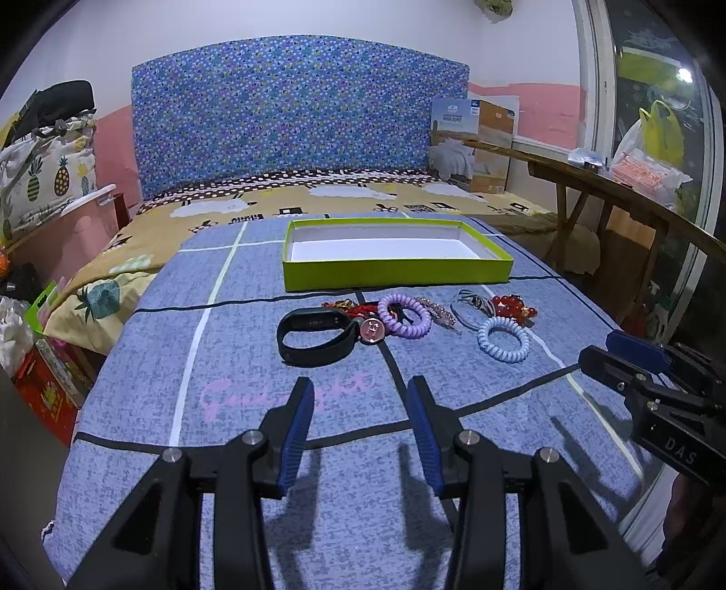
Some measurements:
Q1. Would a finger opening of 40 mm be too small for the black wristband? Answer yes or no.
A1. Yes.

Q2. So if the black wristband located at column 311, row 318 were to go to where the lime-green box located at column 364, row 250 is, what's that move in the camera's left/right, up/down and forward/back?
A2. Right by 47 mm; up by 90 mm; forward by 146 mm.

